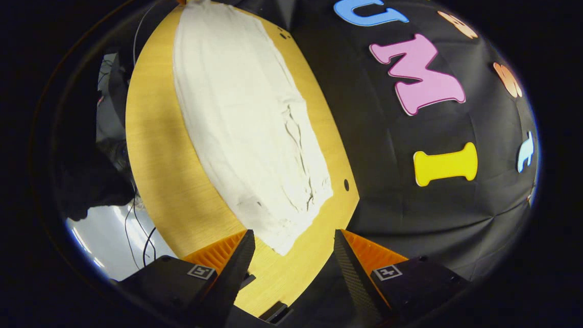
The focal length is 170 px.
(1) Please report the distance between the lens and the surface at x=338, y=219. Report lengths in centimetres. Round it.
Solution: 54 cm
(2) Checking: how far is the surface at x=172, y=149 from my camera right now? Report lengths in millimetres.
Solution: 184 mm
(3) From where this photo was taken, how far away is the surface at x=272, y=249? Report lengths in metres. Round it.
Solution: 0.28 m
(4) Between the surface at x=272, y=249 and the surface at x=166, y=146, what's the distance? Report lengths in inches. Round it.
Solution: 11 in
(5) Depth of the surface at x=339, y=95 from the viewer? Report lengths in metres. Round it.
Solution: 0.68 m
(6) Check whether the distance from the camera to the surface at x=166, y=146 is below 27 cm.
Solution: Yes
